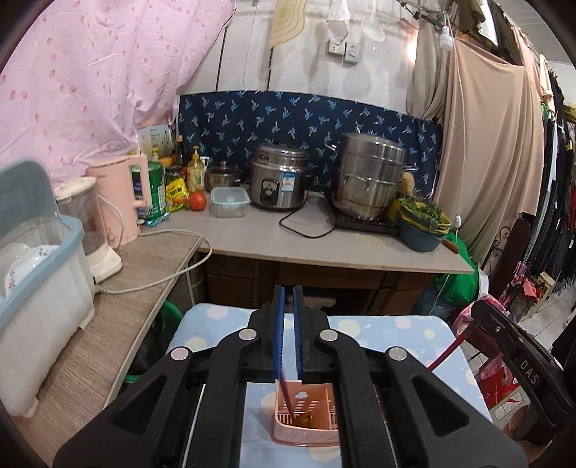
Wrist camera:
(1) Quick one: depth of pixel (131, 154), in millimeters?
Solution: 702 millimeters
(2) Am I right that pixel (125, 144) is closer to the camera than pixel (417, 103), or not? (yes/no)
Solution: Yes
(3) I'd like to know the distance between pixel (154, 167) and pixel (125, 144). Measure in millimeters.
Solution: 224 millimeters
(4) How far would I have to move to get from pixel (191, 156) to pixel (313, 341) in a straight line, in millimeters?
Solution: 1075 millimeters
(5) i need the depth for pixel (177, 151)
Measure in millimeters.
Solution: 899 millimeters
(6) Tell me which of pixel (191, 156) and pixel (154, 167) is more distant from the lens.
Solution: Pixel (191, 156)
